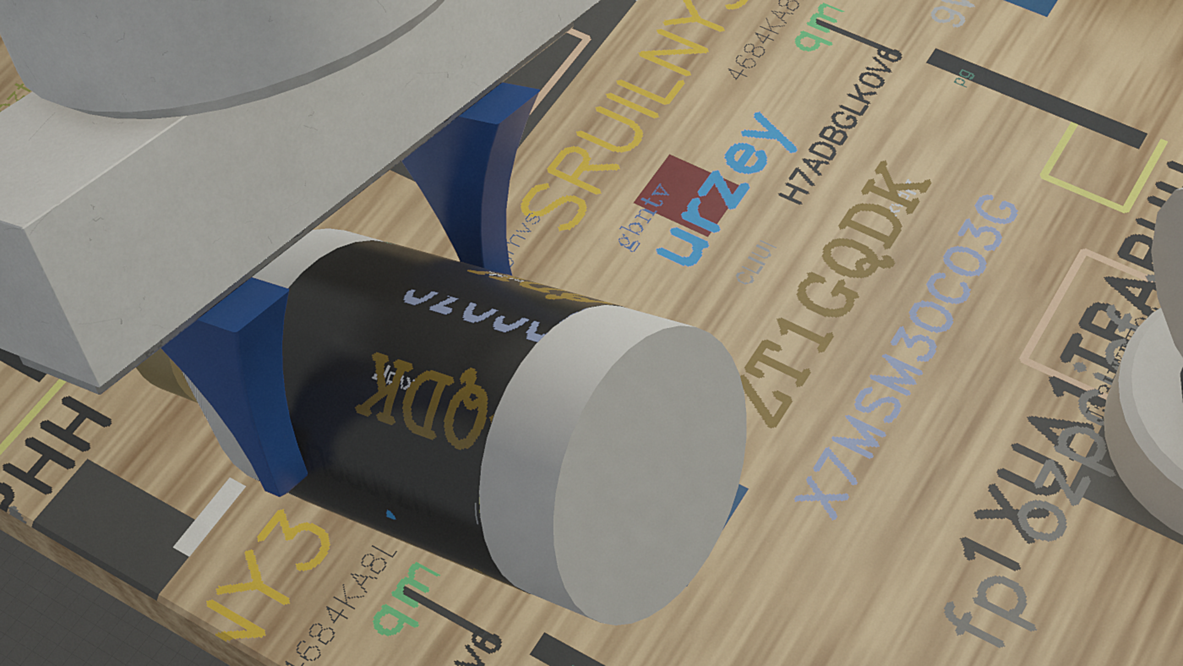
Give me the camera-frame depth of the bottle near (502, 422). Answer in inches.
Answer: From where the picture was taken, the bottle near (502, 422) is about 10.9in away.
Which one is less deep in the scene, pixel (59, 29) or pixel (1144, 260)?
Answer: From the camera's viewpoint, the closer of pixel (59, 29) and pixel (1144, 260) is pixel (59, 29).
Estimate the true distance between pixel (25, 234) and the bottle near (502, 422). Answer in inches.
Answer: The real-world distance between pixel (25, 234) and the bottle near (502, 422) is approximately 3.0in.
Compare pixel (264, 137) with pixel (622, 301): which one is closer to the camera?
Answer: Between pixel (264, 137) and pixel (622, 301), the lens is nearest to pixel (264, 137).
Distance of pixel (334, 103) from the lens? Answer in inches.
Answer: The distance from the camera to pixel (334, 103) is 10.8in.
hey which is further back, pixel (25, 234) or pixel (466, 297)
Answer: Of pixel (25, 234) and pixel (466, 297), the more distant from the viewpoint is pixel (466, 297).
